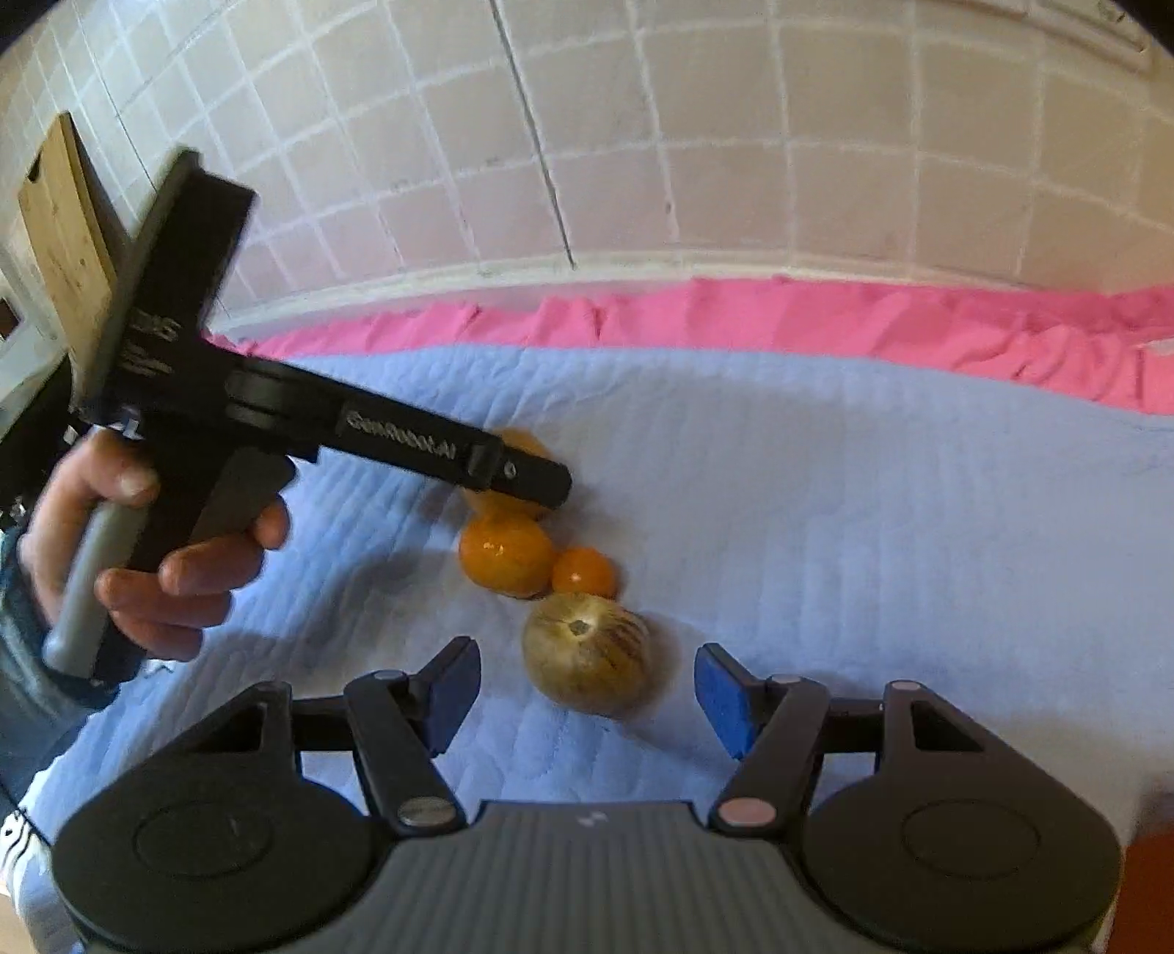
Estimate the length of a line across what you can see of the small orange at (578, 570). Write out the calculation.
Physical size ≈ 2.7 cm
Edge pixels: (553, 567), (621, 576)
Apparent size = √((621 - 553)² + (576 - 567)²) = 69 px
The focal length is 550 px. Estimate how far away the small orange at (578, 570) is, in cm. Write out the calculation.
Distance = focal length · physical size / apparent size = 550 · 2.7 / 69 = 21.5 cm
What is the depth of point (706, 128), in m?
0.256
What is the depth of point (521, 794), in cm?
17.7
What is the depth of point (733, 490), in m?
0.236
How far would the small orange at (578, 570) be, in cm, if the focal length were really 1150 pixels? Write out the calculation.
Distance = focal length · physical size / apparent size = 1150 · 2.7 / 69 = 45.0 cm
